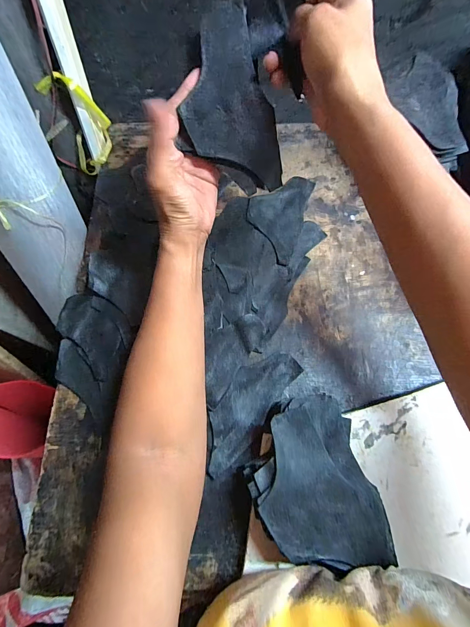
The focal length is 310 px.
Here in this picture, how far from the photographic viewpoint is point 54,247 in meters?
0.410

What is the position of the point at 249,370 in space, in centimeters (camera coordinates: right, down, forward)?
(1.7, 6.7, 36.7)

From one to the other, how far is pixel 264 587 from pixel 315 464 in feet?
0.316

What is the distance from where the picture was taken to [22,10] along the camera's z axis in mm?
357

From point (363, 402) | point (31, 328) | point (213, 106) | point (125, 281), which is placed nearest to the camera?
point (213, 106)

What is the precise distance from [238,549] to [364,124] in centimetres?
38.8

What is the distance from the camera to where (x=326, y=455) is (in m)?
0.280

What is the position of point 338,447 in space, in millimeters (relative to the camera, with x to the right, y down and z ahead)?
(93, 121, 283)

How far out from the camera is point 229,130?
0.299 m

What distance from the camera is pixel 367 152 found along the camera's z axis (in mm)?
234

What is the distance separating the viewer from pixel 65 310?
0.389m

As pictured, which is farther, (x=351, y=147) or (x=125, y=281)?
(x=125, y=281)

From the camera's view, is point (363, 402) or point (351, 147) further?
point (363, 402)

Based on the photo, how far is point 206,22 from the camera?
26.9 centimetres

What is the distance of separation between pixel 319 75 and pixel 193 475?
1.133 ft

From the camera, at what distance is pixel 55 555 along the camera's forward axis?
1.010ft

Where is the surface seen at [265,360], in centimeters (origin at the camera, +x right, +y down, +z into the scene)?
(3.7, 5.5, 37.4)

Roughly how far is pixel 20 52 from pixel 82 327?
1.098 feet

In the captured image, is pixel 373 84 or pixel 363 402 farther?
pixel 363 402

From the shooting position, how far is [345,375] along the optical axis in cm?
37.4

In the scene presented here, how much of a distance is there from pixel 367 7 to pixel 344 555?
1.383 ft

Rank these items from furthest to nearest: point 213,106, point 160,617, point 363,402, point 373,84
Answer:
point 363,402
point 213,106
point 373,84
point 160,617

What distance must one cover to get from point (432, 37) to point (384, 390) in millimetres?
491
